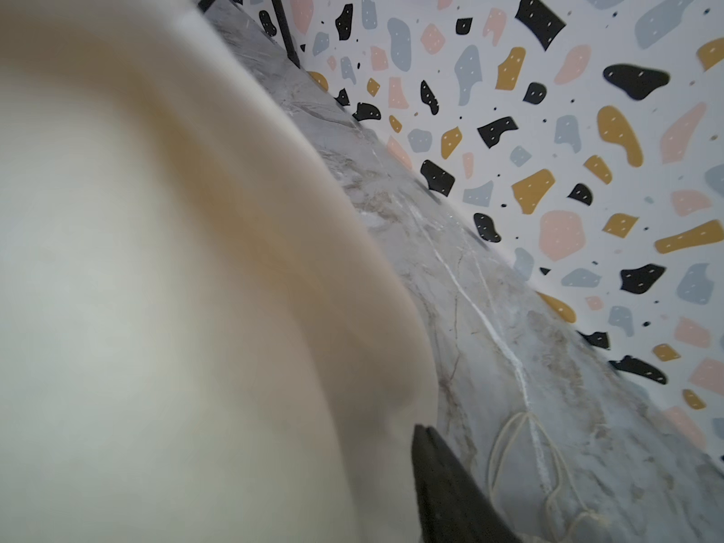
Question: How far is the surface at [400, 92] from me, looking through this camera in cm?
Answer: 43.0 cm

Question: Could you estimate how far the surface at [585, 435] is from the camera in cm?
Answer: 30.2 cm

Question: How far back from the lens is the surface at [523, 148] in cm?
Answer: 37.2 cm

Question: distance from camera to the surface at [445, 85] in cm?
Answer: 39.4 cm

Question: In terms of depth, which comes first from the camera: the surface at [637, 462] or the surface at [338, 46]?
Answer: the surface at [637, 462]

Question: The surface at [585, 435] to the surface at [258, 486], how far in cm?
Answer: 34.6 cm

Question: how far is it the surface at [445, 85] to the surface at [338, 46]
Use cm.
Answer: 18.2 cm

